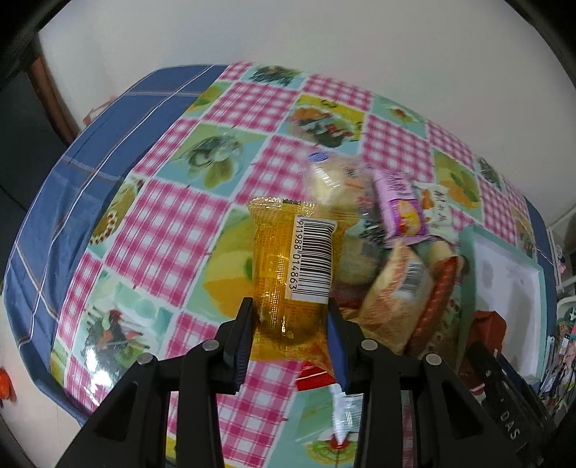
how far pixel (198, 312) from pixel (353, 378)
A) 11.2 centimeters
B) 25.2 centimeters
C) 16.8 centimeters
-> C
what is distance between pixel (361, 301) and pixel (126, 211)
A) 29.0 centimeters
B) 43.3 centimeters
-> A
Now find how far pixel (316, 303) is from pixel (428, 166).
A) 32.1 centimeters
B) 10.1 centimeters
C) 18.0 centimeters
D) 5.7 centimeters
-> A
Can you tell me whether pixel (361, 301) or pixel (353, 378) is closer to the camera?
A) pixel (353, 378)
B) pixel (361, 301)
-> A
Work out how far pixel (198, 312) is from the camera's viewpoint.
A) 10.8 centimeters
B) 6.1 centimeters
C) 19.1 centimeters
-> C
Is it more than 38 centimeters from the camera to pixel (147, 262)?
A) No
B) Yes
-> A
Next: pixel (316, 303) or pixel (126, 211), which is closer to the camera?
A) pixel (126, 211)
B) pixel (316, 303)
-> B
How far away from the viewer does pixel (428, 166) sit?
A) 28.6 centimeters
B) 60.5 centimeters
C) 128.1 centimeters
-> A
